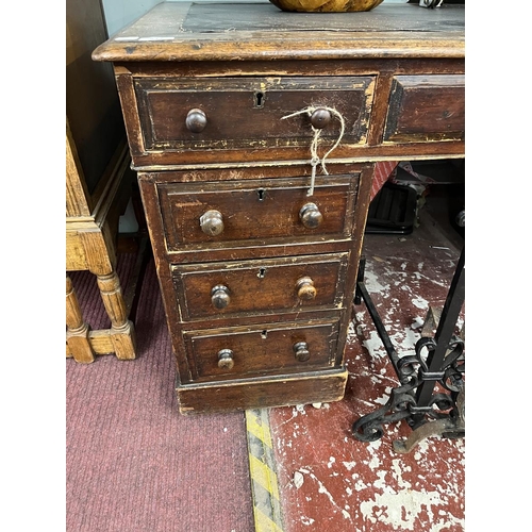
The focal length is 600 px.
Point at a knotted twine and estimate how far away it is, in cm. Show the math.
Position in the image: (316, 140)
Endpoints: (311, 195), (320, 105)
Apparent span = √((320 − 311)² + (195 − 105)²) = 90 px
Actual span ≈ 13.5 cm
Depth = focal length × actual span ÷ apparent span = 600 × 13.5 ÷ 90 = 90.0 cm
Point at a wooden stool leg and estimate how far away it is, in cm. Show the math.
Position in the image: (77, 328)
Endpoints: (67, 275), (84, 363)
Apparent span = √((84 − 67)² + (363 − 275)²) = 90 px
Actual span ≈ 19.2 cm
Depth = focal length × actual span ÷ apparent span = 600 × 19.2 ÷ 90 = 128.0 cm
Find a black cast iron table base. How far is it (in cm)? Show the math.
Position in the image: (422, 375)
Endpoints: (408, 451), (463, 249)
Apparent span = √((463 − 408)² + (451 − 249)²) = 209 px
Actual span ≈ 40.1 cm
Depth = focal length × actual span ÷ apparent span = 600 × 40.1 ÷ 209 = 115.1 cm
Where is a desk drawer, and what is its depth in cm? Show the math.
Position in the image: (248, 110)
Endpoints: (139, 114), (369, 105)
Apparent span = √((369 − 139)² + (114 − 105)²) = 230 px
Actual span ≈ 33.1 cm
Depth = focal length × actual span ÷ apparent span = 600 × 33.1 ÷ 230 = 86.3 cm
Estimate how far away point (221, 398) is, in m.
1.199
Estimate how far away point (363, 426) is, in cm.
118.1
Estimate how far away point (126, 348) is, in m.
1.327
